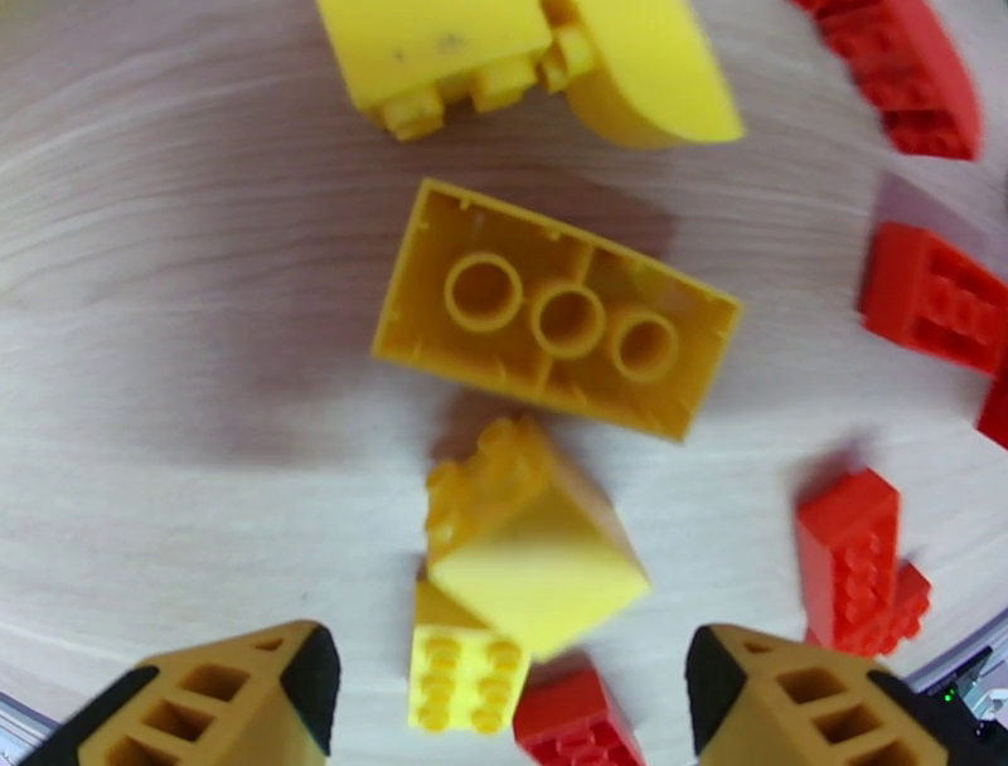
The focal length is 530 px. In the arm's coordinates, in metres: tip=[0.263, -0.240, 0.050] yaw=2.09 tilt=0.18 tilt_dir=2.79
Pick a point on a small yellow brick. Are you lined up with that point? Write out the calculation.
Small yellow brick: at (464, 680)
Spot straight below the gripper: (509, 604)
Offset right in the image ~ -0.010 m
Offset up in the image ~ -0.042 m
Image right, in the arm's axes = (cos(yaw), sin(yaw)) = (cos(2.09), sin(2.09)) = (-0.496, 0.868)
Image up, in the arm's axes = (-sin(yaw), cos(yaw)) = (-0.868, -0.496)
Move = offset right * image right + offset up * image up = -0.010 * (-0.496, 0.868) + (-0.042) * (-0.868, -0.496) = (0.041, 0.012) m
Target = tip + move = (0.263, -0.240) + (0.041, 0.012) = (0.304, -0.228) m
Distance to move = sqrt(0.041**2 + 0.012**2) = 0.043 m
Lined up (within 0.02 m)? 0.043 >= 0.02, so no
